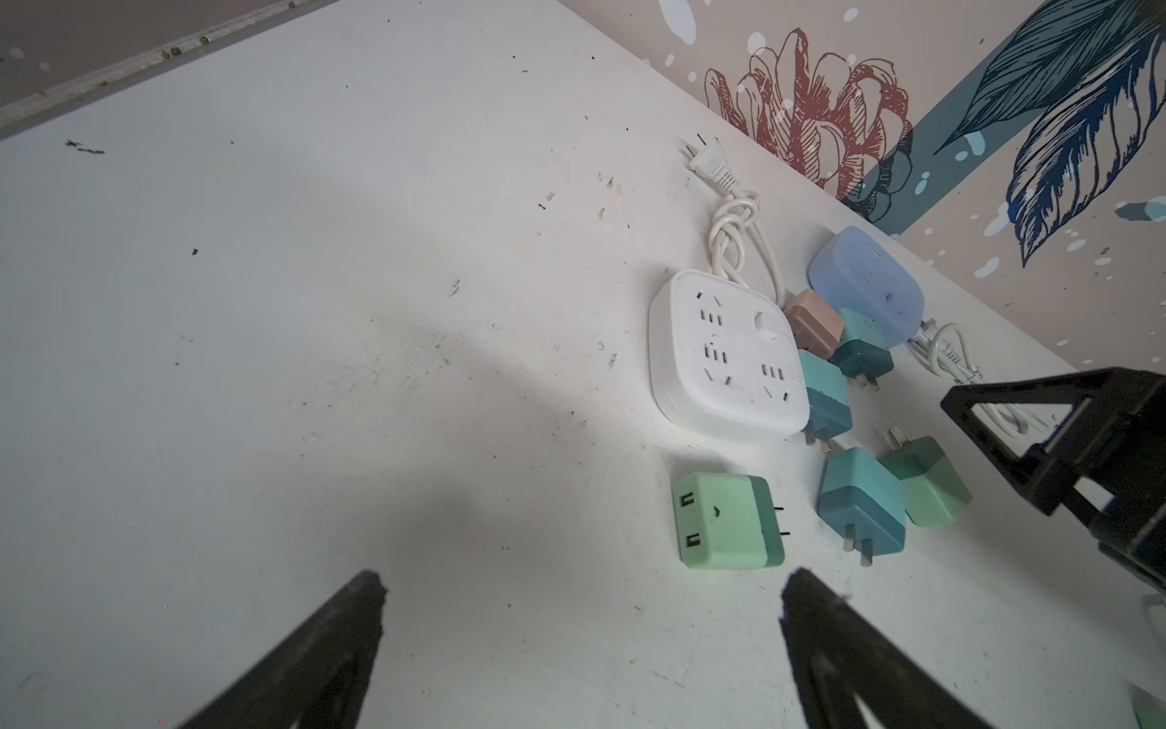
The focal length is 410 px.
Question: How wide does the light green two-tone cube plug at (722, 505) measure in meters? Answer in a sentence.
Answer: The real width of the light green two-tone cube plug at (722, 505) is roughly 0.049 meters.

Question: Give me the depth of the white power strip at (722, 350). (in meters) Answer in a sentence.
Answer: The camera sees the white power strip at (722, 350) at a depth of 0.243 meters.

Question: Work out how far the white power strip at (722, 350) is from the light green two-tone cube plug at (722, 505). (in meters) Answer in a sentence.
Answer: The straight-line distance between the white power strip at (722, 350) and the light green two-tone cube plug at (722, 505) is 0.084 meters.

